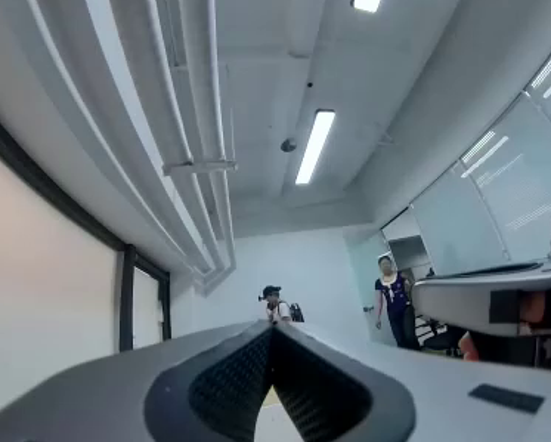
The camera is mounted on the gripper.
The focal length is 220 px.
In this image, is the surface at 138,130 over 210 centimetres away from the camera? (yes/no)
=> No
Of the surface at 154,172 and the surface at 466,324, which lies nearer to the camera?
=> The surface at 466,324
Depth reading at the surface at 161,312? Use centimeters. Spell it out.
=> Two hundred fifteen centimetres
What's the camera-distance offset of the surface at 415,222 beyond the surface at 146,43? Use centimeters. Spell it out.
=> Two hundred sixty centimetres
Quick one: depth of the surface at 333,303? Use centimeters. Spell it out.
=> Three hundred thirty centimetres
